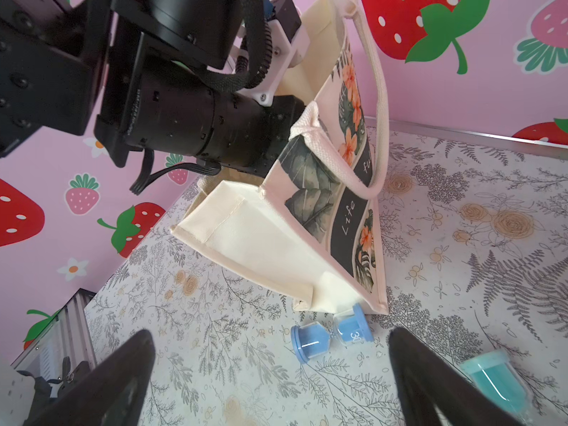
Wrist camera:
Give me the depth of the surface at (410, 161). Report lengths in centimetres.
43.6
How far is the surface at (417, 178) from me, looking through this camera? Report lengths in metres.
0.414
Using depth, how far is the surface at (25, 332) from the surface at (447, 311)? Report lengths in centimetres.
91.1
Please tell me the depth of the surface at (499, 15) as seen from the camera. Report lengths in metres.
0.311
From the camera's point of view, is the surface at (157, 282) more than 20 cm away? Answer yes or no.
yes
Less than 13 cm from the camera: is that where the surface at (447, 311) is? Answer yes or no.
no
